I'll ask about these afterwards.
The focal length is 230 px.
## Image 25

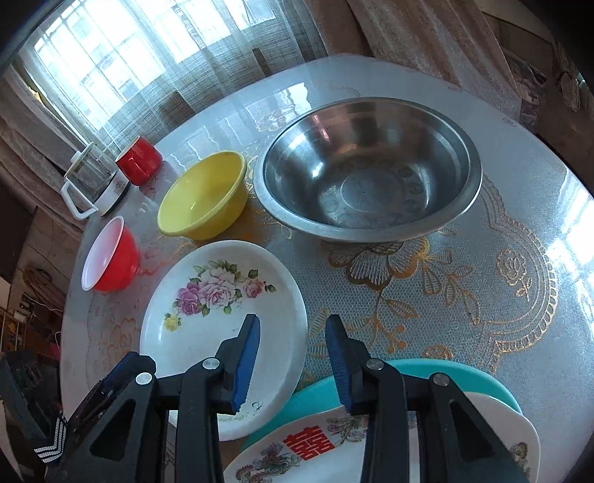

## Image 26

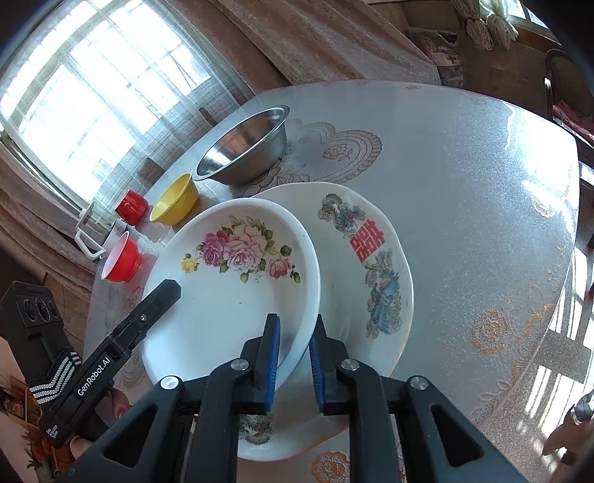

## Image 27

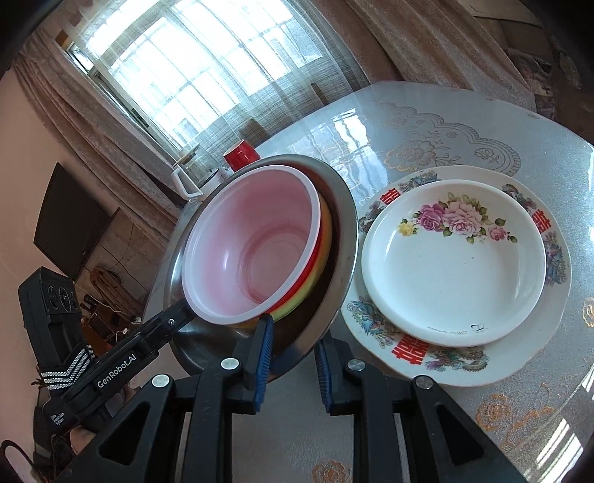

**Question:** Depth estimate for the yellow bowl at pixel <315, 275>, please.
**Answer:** Depth: 120 mm.

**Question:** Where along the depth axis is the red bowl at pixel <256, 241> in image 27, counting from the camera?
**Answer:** Somewhere near 190 mm.

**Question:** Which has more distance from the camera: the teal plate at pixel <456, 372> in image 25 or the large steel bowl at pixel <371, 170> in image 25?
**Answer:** That would be the large steel bowl.

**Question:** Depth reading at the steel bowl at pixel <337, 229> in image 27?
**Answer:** The depth is 123 mm.

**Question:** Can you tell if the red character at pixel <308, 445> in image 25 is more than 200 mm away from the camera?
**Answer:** no

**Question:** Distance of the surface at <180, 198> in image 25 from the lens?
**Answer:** Somewhere near 244 mm.

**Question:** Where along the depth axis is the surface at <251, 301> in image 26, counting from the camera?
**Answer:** It's about 156 mm away.

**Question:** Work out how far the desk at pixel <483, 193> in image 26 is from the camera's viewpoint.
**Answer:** Somewhere near 132 mm.

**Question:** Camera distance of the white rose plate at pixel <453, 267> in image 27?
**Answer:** Close to 147 mm.

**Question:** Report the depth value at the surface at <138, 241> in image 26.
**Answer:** Roughly 465 mm.

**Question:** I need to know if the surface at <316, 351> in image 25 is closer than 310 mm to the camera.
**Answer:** yes

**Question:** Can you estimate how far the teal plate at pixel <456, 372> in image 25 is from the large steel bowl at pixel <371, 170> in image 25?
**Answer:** About 184 mm, straight-line.

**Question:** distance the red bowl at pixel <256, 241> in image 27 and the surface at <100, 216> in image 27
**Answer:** Just about 1584 mm.

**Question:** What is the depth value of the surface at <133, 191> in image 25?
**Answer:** The camera is 418 mm from the surface at <133, 191> in image 25.

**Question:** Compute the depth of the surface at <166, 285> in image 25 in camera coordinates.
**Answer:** 187 mm from the camera.

